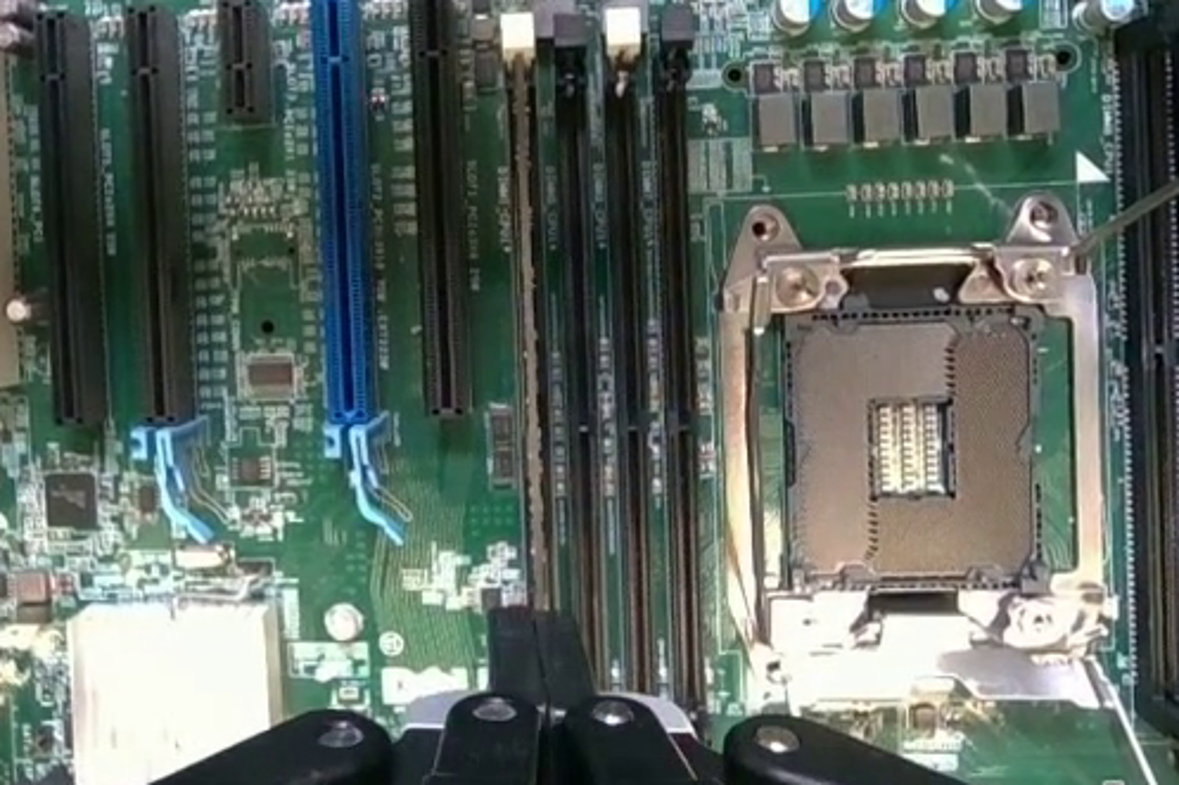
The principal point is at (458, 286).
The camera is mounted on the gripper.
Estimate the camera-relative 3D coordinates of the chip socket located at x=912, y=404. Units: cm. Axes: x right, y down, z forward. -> (9.5, 2.5, 19.3)
